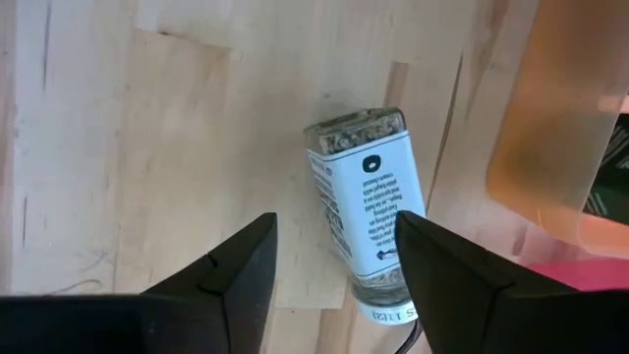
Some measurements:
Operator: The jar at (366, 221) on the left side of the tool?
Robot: No.
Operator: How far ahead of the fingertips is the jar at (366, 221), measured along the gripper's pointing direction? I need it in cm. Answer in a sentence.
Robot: Along the tool axis, the jar at (366, 221) sits beyond the tool tip by 3.7 cm.
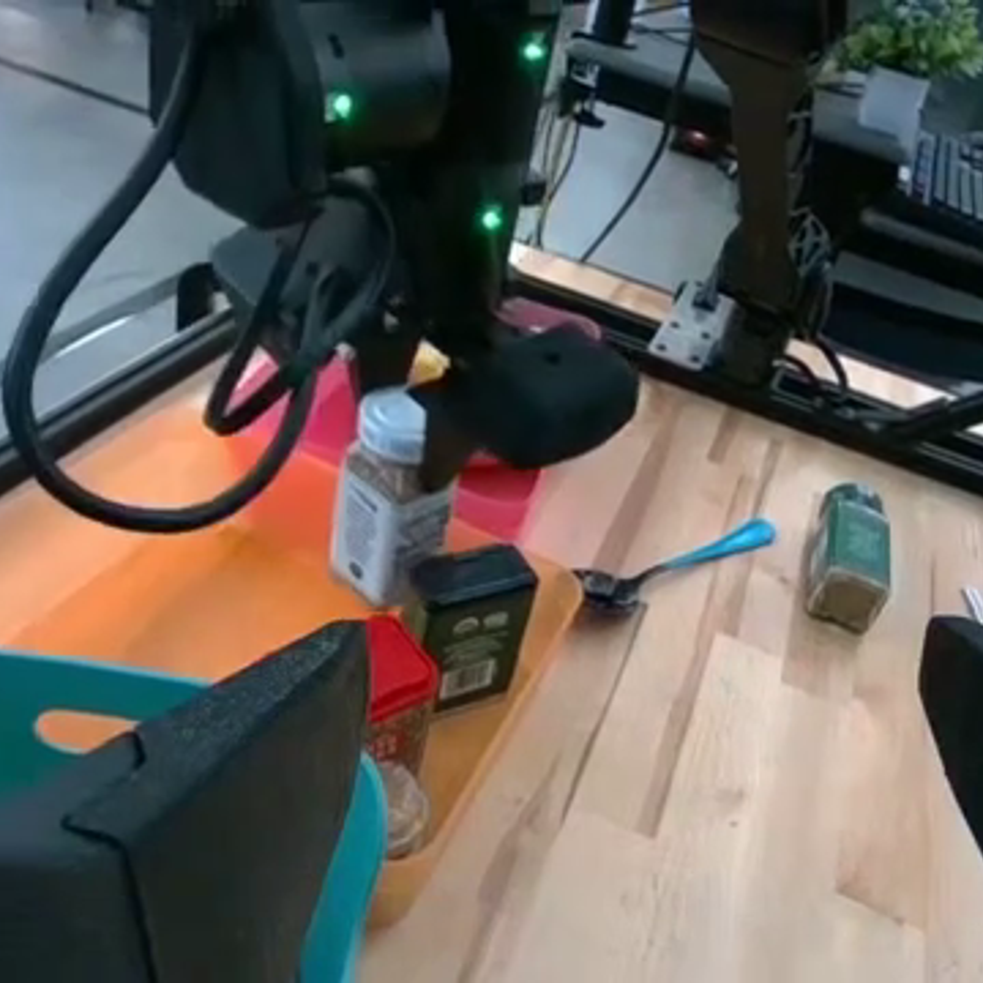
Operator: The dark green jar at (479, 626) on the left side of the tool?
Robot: Yes.
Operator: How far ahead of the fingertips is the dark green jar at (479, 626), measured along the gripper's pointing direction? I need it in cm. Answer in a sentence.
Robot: Along the tool axis, the dark green jar at (479, 626) sits beyond the tool tip by 27.4 cm.
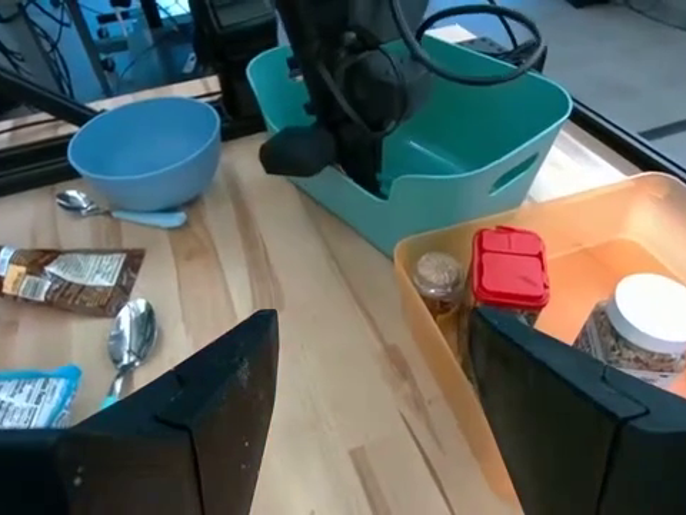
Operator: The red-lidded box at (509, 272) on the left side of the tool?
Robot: No.
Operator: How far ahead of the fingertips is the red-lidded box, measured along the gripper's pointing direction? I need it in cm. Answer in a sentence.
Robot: Along the tool axis, the red-lidded box sits beyond the tool tip by 18.1 cm.
